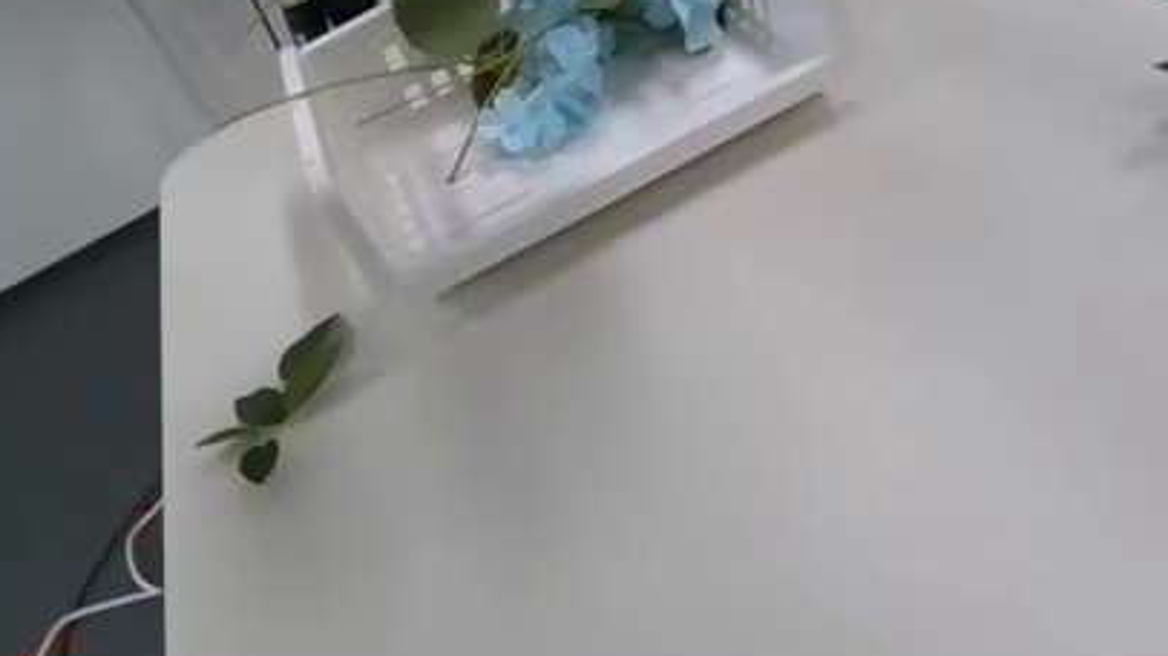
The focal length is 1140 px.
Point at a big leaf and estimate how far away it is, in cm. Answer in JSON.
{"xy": [441, 4], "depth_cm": 92.8}
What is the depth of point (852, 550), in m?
0.51
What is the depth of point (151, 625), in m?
1.74
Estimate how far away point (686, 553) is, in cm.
54.9
